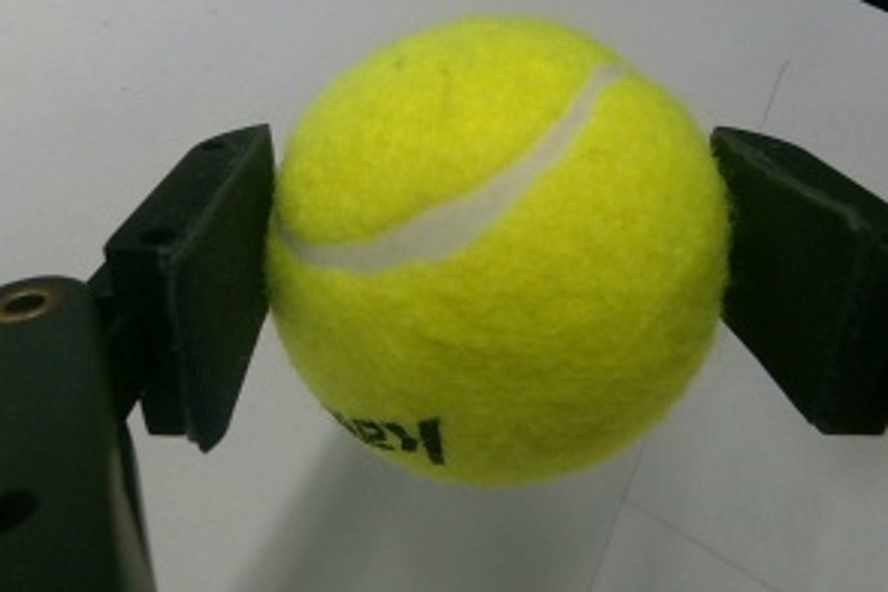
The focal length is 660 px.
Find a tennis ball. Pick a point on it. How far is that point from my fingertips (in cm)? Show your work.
Where the fingertips would meet: at (475, 201), depth ~ 10.8 cm
Tennis ball: at (496, 246), depth ~ 6.3 cm
Ahead = object depth - fingertip depth = 6.3 - 10.8 = -4.5 cm
Right of the fingertips ~ 0.0 cm
Down from the fingertips ~ 0.6 cm
Total distance = sqrt(ahead**2 + right**2 + down**2) = sqrt((-4.5)**2 + 0.0**2 + 0.6**2) = 4.5 cm
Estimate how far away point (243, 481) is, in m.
0.15
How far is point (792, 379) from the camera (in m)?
0.09
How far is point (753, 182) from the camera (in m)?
0.09
